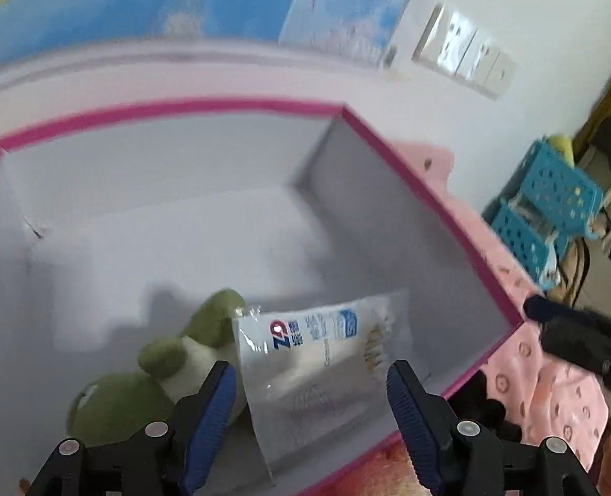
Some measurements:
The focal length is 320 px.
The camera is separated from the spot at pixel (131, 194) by 0.24 m.
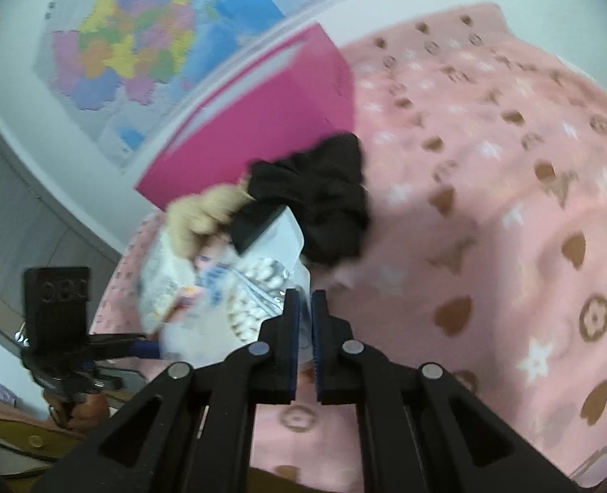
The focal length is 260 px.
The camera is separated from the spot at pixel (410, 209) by 0.15 m.
